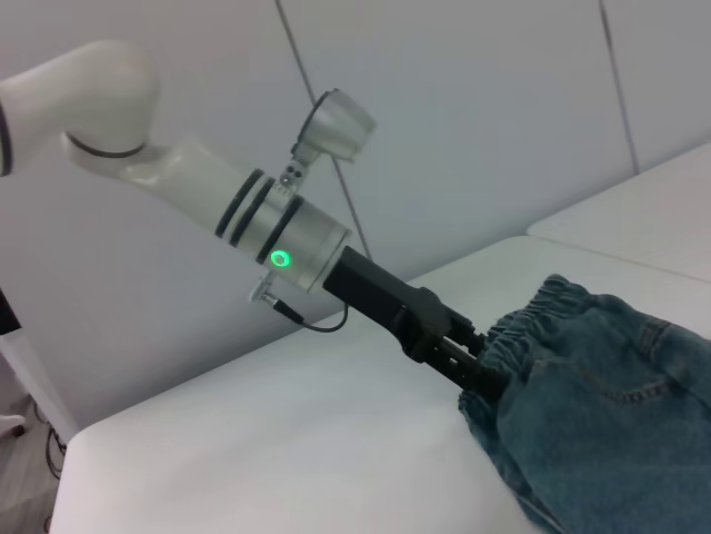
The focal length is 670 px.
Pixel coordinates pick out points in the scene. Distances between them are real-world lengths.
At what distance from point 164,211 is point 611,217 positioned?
0.531 m

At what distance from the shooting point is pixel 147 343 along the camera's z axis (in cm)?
80.4

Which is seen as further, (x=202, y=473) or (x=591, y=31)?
(x=591, y=31)

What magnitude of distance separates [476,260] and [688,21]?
0.419 metres

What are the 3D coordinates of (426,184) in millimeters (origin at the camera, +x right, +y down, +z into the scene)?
(80, -107, 841)

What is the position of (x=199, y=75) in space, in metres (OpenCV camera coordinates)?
(-0.178, -0.212, 0.740)

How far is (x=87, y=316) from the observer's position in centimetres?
77.5

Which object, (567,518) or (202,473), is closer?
(567,518)

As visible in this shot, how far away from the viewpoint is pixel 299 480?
520mm

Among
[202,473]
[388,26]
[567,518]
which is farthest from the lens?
[388,26]

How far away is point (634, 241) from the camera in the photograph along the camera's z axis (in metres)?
0.729

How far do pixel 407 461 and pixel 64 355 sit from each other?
477 mm

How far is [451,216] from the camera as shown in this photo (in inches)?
34.10

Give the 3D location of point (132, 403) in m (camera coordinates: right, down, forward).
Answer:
(-0.277, 0.162, 0.818)

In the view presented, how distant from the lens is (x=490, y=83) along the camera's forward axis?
834mm

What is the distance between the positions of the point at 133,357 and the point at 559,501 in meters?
0.563

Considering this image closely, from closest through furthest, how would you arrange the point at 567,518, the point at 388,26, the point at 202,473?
the point at 567,518 → the point at 202,473 → the point at 388,26

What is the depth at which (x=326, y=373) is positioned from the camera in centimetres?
68.9

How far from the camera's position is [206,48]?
0.736 metres

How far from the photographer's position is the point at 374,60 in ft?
2.574

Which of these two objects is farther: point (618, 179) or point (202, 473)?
point (618, 179)

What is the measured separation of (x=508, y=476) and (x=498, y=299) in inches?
11.78

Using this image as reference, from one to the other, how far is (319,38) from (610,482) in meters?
0.563
